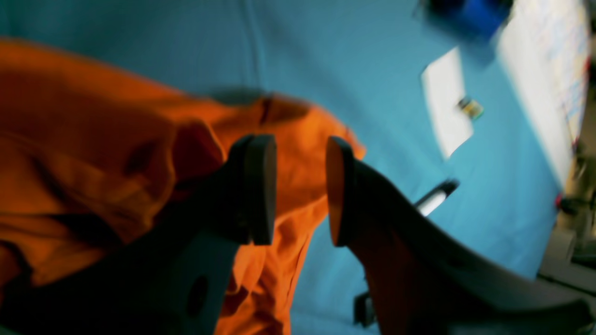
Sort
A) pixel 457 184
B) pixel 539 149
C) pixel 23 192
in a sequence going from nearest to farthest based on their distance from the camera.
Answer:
1. pixel 23 192
2. pixel 457 184
3. pixel 539 149

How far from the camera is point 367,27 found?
0.262 m

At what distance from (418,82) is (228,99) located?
0.247m

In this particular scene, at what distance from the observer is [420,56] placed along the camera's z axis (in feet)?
1.040

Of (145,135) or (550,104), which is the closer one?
(145,135)

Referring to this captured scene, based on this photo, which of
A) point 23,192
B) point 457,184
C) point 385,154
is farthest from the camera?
point 457,184

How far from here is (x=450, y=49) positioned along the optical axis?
1.157 ft

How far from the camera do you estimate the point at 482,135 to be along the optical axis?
0.442 metres

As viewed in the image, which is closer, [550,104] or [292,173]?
[292,173]

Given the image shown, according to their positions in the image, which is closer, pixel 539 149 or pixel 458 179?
pixel 458 179

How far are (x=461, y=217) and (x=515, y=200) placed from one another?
0.253m

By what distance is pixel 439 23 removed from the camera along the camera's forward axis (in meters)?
0.331

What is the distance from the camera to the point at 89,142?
0.457ft

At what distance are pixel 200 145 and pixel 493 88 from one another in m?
0.512

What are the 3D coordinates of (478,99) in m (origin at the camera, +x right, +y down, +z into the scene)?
(0.300, -0.113, 0.422)

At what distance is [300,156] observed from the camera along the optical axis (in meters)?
0.181

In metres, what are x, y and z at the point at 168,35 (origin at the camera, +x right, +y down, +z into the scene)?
(-0.088, -0.090, 0.172)

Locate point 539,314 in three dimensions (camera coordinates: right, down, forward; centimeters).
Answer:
(3.9, 2.4, 4.0)

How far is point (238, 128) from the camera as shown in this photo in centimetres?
18.6

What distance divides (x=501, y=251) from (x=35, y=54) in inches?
30.03

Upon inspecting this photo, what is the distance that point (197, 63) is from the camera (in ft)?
0.601

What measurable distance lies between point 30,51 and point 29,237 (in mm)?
98

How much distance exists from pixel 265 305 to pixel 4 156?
0.642 ft
